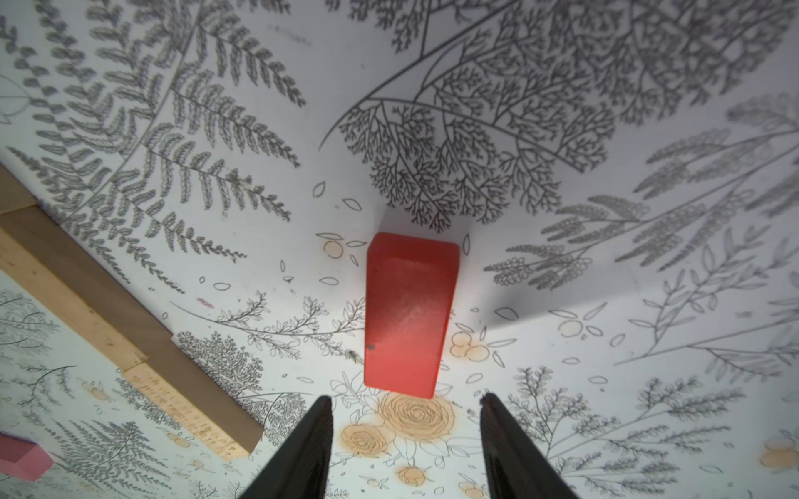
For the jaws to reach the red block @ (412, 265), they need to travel 0cm right, 4cm up and 1cm forward.
